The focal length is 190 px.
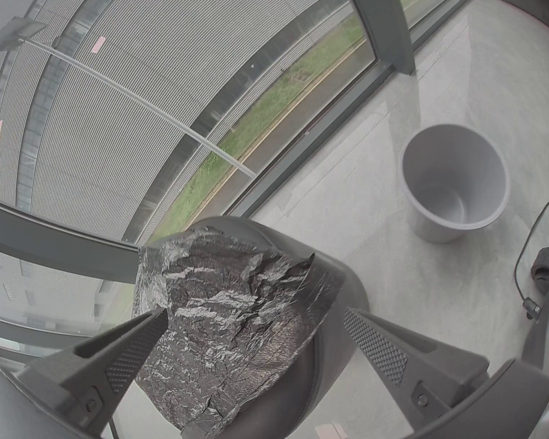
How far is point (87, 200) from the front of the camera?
1.605ft

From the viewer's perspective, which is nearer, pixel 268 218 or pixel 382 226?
pixel 382 226

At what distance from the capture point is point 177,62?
0.398 meters

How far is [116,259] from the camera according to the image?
1.988 feet

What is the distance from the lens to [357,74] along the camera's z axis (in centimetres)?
66.0

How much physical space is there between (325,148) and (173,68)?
608 mm

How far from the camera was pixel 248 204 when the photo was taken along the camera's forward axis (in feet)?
2.588

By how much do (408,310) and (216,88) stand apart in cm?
87.7

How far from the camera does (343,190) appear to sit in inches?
24.79

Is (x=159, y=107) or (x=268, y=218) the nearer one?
(x=159, y=107)

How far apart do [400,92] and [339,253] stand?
27.23 inches

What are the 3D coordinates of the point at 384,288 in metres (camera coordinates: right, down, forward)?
(0.315, 0.193, 0.476)

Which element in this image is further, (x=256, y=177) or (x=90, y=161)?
(x=256, y=177)

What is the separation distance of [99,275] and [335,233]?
0.888m

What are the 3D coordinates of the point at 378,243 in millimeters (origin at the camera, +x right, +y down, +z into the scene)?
(313, 71, 522)

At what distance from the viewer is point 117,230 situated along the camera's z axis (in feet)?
2.109

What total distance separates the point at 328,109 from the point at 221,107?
1.438ft

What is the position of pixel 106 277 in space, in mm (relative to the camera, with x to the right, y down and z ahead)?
(-650, 233, 534)

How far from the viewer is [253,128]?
67.2 cm

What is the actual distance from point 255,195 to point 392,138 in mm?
577

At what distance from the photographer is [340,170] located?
2.159 ft
